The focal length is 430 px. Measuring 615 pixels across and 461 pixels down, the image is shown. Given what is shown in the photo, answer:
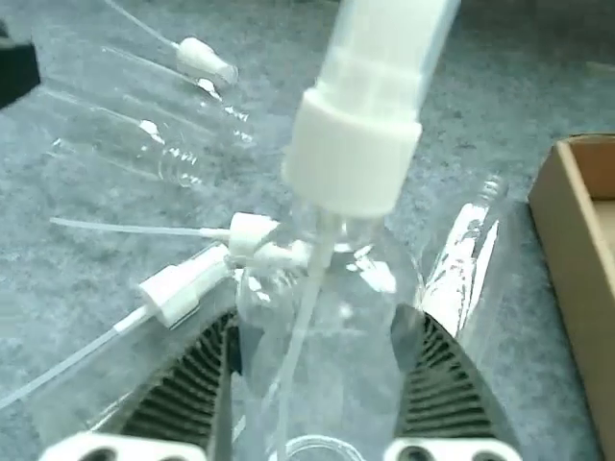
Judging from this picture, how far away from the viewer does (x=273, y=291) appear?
0.096m

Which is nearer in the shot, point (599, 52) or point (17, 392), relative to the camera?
point (17, 392)

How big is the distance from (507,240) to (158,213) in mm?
185

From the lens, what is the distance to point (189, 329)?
19.8 centimetres

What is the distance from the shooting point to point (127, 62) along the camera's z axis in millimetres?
323

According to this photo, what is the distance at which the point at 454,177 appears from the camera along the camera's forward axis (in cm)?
24.6

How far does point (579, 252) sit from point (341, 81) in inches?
5.93

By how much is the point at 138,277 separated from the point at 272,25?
0.233m

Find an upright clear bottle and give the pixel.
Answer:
[332, 318]

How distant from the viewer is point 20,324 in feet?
0.665

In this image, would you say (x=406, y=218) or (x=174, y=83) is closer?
(x=406, y=218)

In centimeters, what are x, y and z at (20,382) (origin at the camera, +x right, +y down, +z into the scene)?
(-12.8, 6.6, 18.6)

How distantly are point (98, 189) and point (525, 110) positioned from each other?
0.264 meters

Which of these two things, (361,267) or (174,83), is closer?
(361,267)

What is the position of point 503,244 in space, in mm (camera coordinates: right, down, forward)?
(93, 7, 219)

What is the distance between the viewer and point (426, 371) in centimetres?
9.9

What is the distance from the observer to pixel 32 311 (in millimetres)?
206

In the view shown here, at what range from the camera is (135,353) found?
192 millimetres
